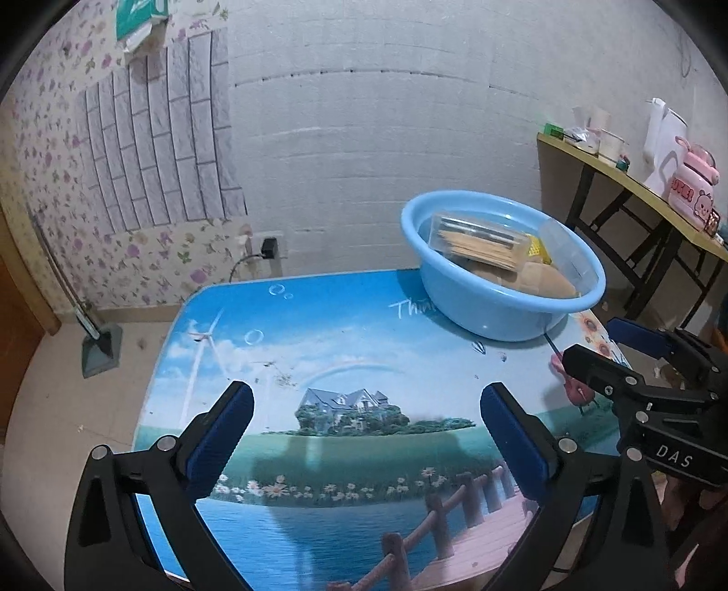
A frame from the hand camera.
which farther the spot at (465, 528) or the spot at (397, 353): The spot at (397, 353).
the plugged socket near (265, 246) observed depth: 0.78 metres.
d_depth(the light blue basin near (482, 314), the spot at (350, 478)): 0.06 metres.
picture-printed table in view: Yes.
